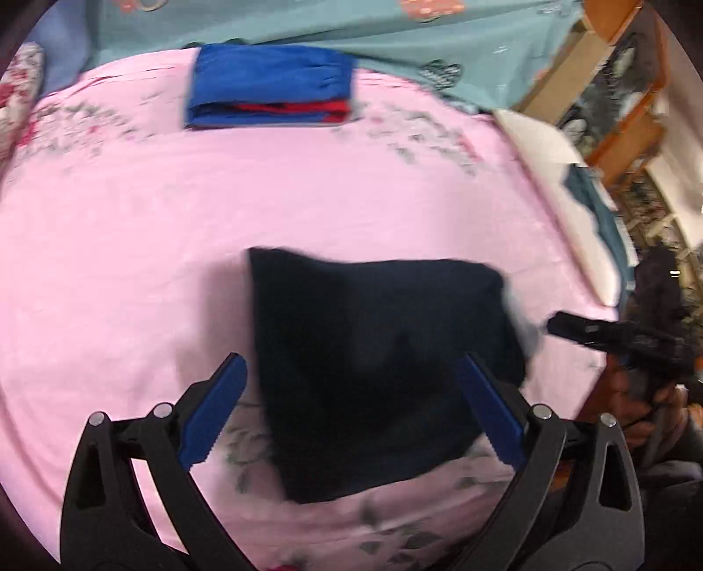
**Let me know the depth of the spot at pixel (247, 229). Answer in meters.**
About 0.236 meters.

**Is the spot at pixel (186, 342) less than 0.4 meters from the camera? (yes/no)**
Yes.

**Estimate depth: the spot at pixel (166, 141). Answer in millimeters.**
About 240 millimeters.

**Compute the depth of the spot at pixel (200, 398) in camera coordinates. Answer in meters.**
About 0.074 meters.

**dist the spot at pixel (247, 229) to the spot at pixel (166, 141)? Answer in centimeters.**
About 17.7 centimeters.

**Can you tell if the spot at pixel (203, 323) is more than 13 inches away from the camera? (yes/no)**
No.

